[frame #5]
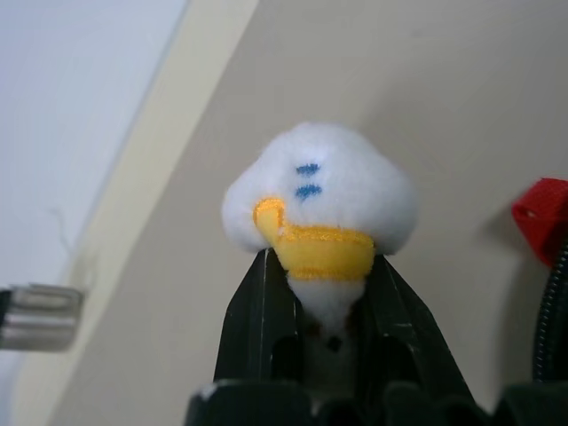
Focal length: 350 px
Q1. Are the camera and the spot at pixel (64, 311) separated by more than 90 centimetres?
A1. No

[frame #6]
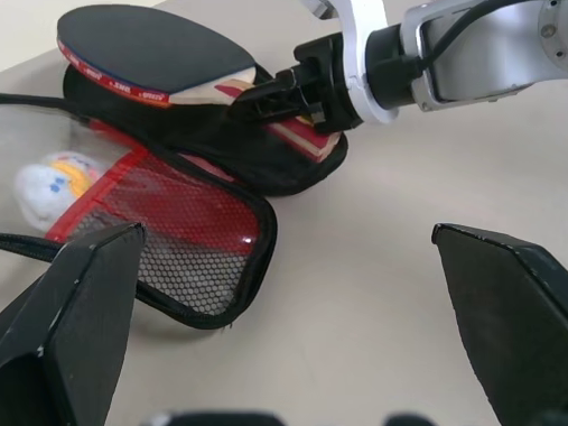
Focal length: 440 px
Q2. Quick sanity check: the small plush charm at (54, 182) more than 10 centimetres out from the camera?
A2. Yes

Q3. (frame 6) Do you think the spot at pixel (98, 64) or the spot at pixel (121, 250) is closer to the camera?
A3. The spot at pixel (121, 250)

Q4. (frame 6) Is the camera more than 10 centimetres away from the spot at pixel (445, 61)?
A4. Yes

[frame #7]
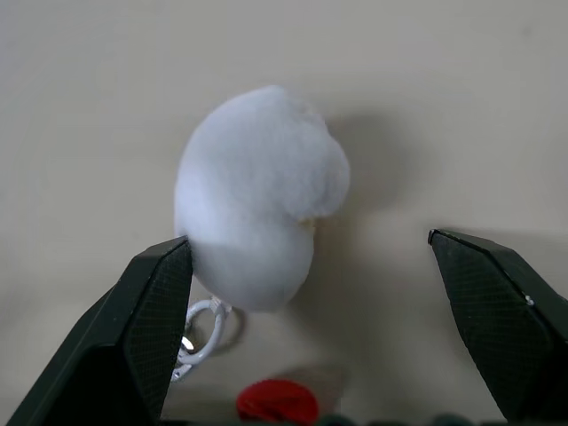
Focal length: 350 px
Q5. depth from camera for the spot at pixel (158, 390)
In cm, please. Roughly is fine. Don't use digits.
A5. Seven centimetres

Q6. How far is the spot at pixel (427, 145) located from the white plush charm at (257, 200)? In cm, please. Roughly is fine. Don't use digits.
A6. Six centimetres

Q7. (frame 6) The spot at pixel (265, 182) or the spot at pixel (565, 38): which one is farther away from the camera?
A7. The spot at pixel (265, 182)

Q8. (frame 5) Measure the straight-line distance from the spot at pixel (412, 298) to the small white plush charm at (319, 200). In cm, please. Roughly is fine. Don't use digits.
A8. Three centimetres

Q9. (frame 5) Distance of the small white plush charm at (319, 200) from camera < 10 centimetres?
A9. Yes

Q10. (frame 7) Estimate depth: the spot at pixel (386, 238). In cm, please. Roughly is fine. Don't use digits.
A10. Eleven centimetres

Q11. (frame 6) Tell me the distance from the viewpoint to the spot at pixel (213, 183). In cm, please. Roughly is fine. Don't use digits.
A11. Twenty-nine centimetres

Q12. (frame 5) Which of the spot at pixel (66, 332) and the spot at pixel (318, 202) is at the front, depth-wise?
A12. The spot at pixel (318, 202)

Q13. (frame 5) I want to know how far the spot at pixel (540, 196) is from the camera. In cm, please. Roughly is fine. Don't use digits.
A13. Ten centimetres

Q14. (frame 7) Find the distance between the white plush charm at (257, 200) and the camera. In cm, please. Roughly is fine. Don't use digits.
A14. Eight centimetres

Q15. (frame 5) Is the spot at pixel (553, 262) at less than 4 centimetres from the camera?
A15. No

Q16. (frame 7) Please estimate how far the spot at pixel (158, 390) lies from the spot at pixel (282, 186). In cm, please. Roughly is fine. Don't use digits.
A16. Five centimetres

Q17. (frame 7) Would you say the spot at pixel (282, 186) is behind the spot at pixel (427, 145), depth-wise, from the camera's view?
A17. No

